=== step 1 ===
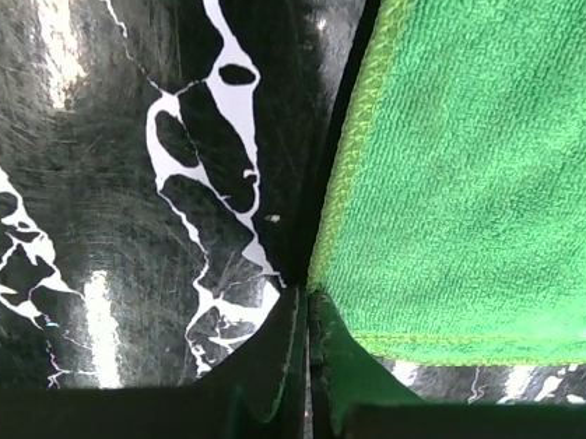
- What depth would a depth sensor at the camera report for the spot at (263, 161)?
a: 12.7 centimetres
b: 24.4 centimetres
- a
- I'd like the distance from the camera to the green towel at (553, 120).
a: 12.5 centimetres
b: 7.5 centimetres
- a
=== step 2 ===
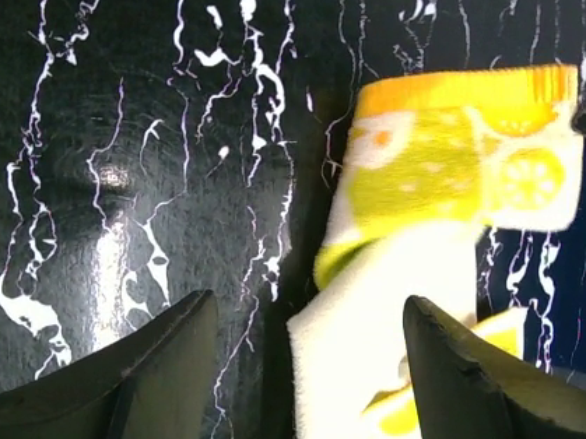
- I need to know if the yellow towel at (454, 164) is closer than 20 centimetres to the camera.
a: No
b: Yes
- a
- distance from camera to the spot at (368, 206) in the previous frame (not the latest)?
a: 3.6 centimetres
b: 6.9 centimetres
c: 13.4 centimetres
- c
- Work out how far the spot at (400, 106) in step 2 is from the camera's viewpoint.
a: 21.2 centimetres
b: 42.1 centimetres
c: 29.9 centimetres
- c
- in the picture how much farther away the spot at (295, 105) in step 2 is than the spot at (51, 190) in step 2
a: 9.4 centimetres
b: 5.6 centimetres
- b
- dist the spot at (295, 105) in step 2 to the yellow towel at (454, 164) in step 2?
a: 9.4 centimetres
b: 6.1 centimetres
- a
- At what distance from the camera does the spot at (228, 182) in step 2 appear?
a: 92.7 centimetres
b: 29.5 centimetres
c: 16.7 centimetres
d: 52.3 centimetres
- b
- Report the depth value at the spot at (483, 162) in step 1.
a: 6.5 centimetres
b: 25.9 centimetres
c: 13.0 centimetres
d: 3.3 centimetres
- c
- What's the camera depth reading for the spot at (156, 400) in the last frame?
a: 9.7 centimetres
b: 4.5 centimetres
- a
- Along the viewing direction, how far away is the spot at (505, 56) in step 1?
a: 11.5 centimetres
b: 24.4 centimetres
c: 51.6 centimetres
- a
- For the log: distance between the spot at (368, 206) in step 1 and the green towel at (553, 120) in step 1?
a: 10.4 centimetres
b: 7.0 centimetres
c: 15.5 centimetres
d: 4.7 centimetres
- d
